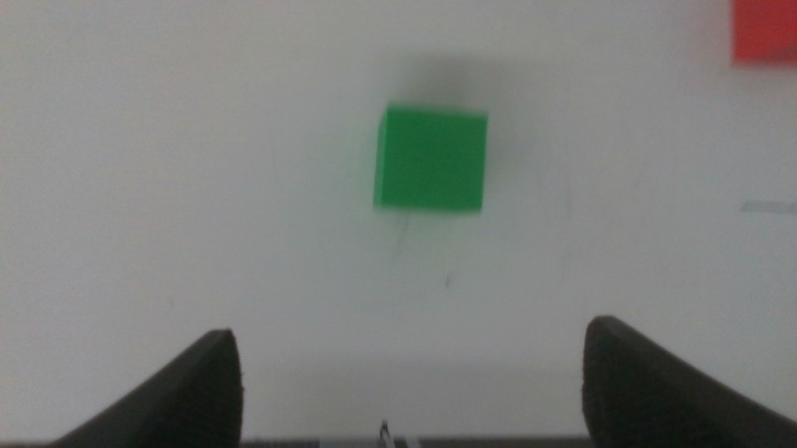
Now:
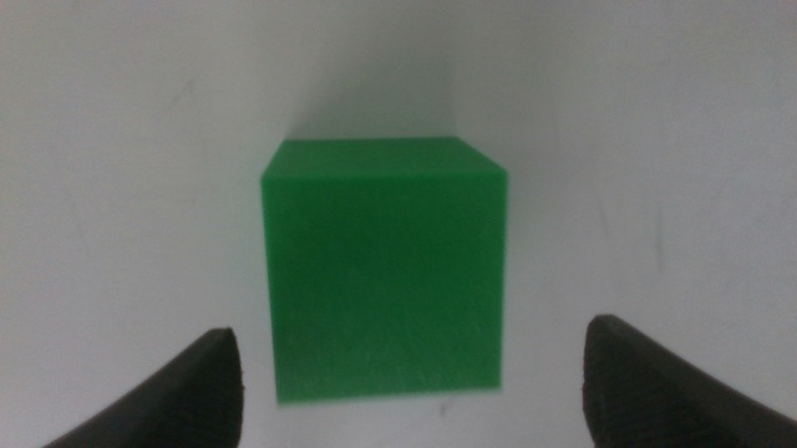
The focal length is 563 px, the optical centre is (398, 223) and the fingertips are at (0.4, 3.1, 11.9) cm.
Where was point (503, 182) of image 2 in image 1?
[486, 123]
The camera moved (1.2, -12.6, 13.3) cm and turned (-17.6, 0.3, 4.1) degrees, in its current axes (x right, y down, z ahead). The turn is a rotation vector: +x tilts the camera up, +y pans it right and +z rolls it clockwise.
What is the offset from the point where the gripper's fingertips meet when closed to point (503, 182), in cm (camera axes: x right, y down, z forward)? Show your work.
In image 1: (486, 123)
Lens distortion: small
With the camera's turn undone = (486, 123) rotated by (17.6, -0.3, -4.1) degrees = (478, -79)
Disparity in y = -79 - 182 = -261 px
Pixels from centre = -79 - 223 = -302 px
Depth = (focal length * move down - pixels from centre * move ahead) / disparity = (563 * (-12.6) - (-302) * 13.3) / (-261) = (-7093.8 - (-4016.6)) / (-261) = -3077.2 / (-261) = 11.8 cm
Right of the camera = (x - centre x) * depth / focal length = (503 - 398) * 11.8 / 563 = 2.2 cm
Down from the camera = (y - centre y) * depth / focal length = (182 - 223) * 11.8 / 563 = -0.9 cm
Offset = (right, down, depth) - fingertips = (2.2, -0.9, 11.8) - (0.4, 3.1, 11.9) = (1.8, -4.0, -0.1) cm
Would the fingertips close on that exact spot? no
